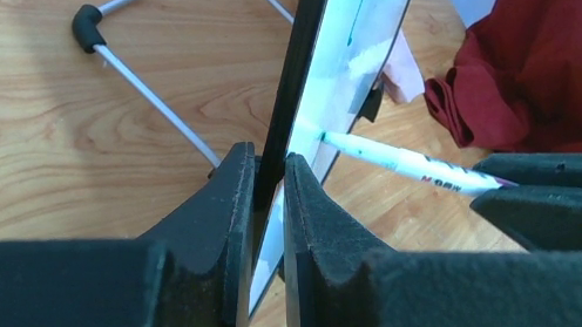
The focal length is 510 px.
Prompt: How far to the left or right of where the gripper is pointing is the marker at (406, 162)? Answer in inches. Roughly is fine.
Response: 2 inches right, more or less.

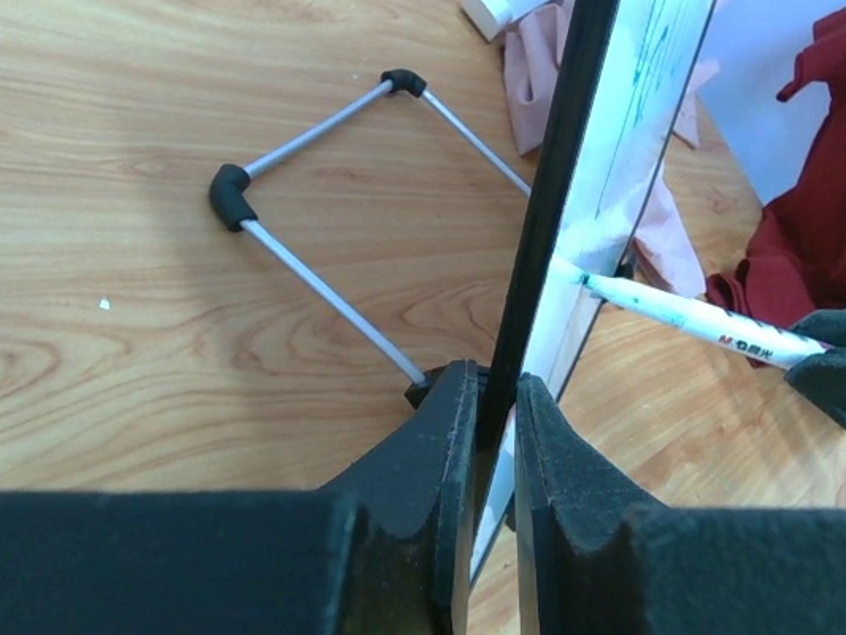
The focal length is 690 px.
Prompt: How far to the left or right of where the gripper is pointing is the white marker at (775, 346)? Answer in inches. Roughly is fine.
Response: 3 inches right, more or less.

